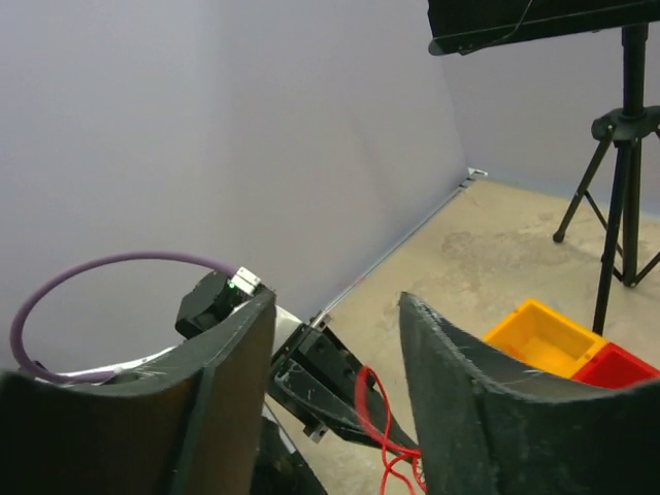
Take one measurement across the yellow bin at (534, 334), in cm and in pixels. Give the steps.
True size ≈ 11.4 cm
Edges: (506, 317), (584, 363)
Size in pixels = √((584 - 506)² + (363 - 317)²) = 91 px
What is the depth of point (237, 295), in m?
0.362
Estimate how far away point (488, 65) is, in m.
0.812
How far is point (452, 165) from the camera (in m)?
1.022
